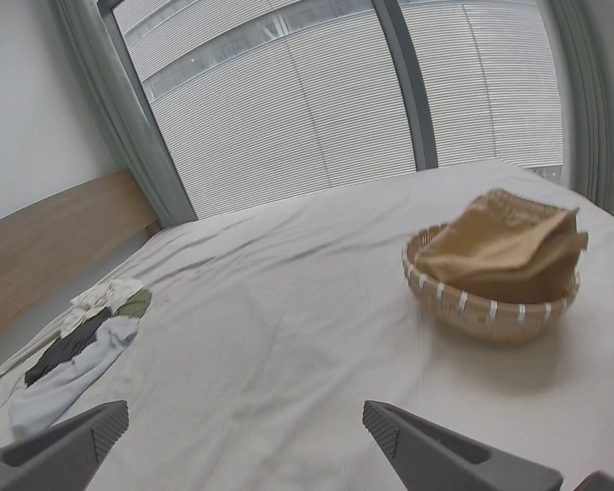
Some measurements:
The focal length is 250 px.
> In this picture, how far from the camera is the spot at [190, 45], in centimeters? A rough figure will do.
~115 centimeters
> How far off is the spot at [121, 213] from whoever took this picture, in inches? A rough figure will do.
~47 inches
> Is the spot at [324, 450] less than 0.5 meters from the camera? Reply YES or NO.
YES
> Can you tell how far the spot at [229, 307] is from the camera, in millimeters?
~539 millimeters
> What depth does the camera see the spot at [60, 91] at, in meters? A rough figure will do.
~0.91 meters
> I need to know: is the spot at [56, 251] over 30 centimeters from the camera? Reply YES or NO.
YES
